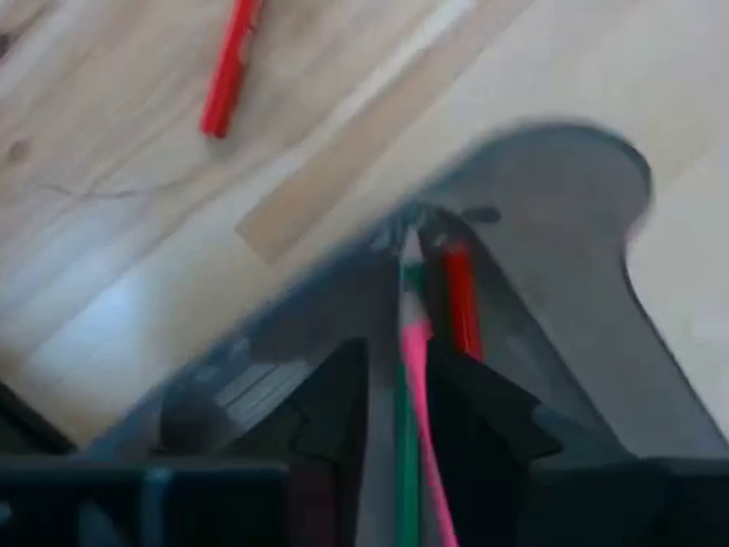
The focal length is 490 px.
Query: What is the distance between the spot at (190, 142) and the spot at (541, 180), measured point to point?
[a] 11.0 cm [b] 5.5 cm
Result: a
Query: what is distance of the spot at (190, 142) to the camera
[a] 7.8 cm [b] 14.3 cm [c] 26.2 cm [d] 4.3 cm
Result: b
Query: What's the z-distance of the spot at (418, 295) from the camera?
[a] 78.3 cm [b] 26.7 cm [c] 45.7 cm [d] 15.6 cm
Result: d
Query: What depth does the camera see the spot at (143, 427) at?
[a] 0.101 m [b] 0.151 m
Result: b
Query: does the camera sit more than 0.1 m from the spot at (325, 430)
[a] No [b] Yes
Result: a
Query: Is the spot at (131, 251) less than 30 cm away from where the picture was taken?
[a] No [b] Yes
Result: b
